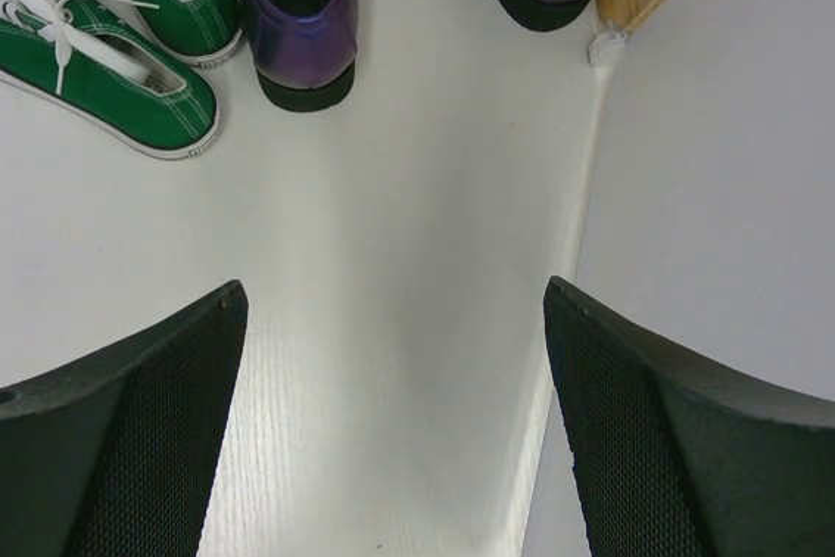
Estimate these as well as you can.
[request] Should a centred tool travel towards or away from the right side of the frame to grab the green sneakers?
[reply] Away from
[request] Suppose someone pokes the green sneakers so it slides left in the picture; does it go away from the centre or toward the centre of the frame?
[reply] Away from the centre
